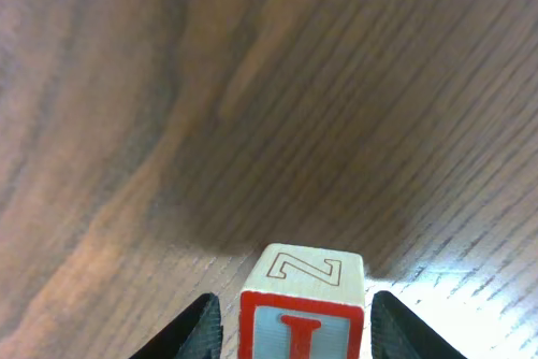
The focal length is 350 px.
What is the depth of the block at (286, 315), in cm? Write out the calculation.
Real span ≈ 2.8 cm
Edge pixels: (240, 314), (363, 318)
Span in the image = √((363 − 240)² + (318 − 314)²) = 123 px
Depth = focal length × real span / span in the image = 350 × 2.8 / 123 = 8.0 cm
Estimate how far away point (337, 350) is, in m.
0.081
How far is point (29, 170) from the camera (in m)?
0.119
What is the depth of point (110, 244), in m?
0.120
